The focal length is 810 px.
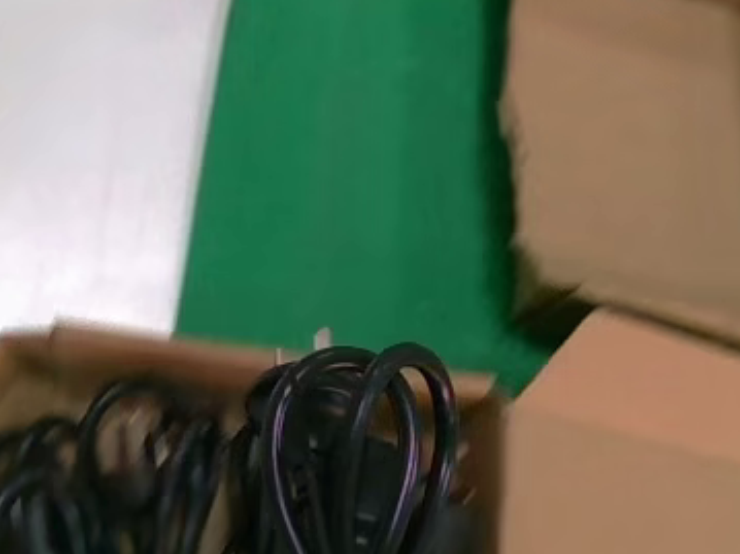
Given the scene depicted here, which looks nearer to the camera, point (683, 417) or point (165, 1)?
point (683, 417)

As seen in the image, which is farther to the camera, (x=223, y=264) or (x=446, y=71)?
(x=446, y=71)

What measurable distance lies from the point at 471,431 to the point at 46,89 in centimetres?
25.7

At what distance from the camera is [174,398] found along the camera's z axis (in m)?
0.331

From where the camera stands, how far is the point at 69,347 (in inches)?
11.85

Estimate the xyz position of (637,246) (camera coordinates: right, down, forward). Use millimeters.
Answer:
(142, -16, 449)

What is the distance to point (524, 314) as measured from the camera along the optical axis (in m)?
0.400

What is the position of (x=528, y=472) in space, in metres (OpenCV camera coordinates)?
(0.064, 0.080, 0.331)

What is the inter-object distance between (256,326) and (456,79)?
18.5 centimetres

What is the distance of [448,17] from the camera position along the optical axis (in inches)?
18.55

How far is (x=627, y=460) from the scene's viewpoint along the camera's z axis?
362 millimetres

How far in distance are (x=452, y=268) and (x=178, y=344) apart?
0.528 ft

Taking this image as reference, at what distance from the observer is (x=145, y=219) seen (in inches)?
14.79

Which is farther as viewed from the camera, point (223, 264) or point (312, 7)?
point (312, 7)

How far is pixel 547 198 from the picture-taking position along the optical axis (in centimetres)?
44.2

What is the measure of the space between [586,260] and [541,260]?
7.0cm

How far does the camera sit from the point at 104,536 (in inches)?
11.87

